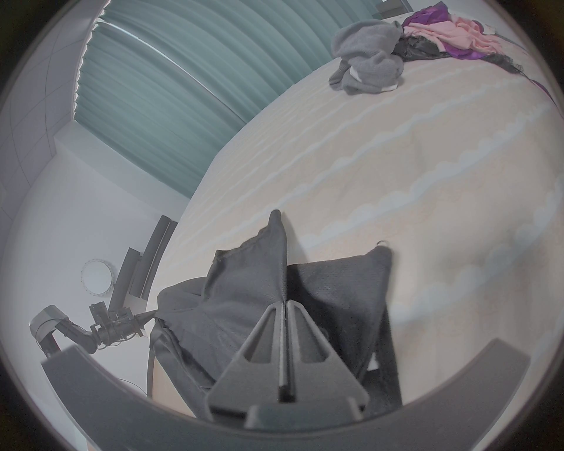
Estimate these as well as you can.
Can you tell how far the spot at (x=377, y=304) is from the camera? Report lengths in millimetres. 73
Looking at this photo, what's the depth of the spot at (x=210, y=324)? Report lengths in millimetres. 155
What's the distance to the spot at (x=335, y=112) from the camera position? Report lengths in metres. 0.23
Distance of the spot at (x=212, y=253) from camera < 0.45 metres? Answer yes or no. Yes
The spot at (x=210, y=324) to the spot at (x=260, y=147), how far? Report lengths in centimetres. 42
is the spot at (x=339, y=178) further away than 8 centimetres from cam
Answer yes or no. Yes
